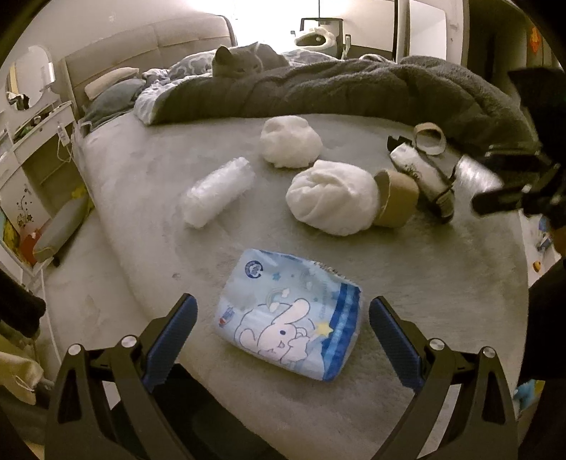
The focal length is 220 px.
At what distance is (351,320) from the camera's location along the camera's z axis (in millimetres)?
103

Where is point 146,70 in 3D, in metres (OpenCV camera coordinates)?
(-0.963, -1.137, 1.018)

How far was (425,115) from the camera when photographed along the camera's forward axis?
28.8 centimetres

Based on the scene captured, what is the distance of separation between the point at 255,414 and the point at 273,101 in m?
0.418

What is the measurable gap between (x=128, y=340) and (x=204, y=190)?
0.388ft

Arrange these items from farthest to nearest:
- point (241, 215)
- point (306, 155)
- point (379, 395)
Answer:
point (306, 155)
point (241, 215)
point (379, 395)

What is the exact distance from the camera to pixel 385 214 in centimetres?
13.9

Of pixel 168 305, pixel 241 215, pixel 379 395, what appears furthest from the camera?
pixel 241 215

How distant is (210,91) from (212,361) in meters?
0.418

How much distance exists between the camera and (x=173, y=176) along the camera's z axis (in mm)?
238

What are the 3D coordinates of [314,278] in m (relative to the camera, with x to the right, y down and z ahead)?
(0.018, 0.026, 0.119)

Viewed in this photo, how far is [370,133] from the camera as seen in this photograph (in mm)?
291

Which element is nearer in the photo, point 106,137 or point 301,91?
point 301,91

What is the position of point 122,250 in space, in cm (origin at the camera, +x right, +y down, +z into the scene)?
(-17.4, 2.1, 19.2)

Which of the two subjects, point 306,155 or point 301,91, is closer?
point 306,155

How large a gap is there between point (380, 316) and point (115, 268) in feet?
2.939

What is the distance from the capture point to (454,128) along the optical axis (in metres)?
0.243

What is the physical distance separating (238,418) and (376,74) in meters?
0.487

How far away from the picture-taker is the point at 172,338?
78mm

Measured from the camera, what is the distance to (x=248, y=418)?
97 mm

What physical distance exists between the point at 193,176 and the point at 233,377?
20.6 centimetres

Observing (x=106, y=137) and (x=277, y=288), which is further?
(x=106, y=137)

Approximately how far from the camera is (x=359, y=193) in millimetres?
135
